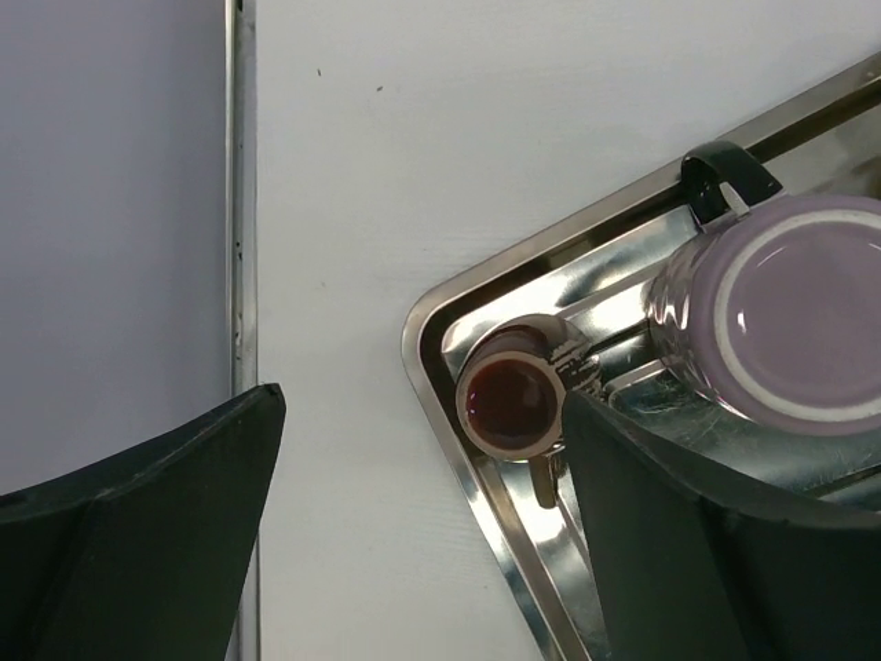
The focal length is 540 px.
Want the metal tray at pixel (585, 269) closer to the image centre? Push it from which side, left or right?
Right.
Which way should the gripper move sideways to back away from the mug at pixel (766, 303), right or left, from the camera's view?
Left.
